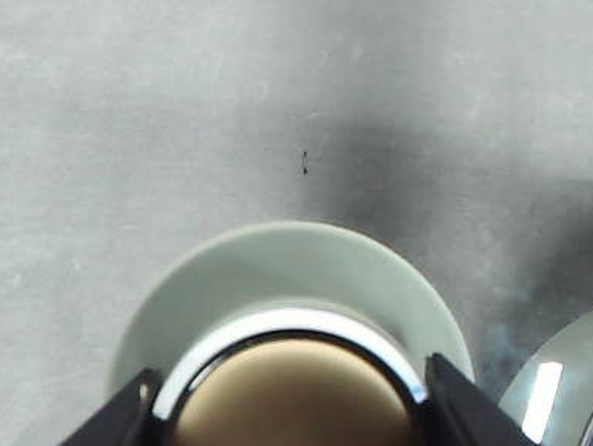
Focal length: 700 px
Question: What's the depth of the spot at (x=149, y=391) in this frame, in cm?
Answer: 9.9 cm

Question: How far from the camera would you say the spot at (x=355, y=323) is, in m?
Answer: 0.101 m

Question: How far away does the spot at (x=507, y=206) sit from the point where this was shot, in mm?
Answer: 447 mm

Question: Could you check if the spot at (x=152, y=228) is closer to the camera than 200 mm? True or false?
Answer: false

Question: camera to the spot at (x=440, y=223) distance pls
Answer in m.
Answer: 0.445 m

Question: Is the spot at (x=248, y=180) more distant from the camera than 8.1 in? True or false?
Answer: true

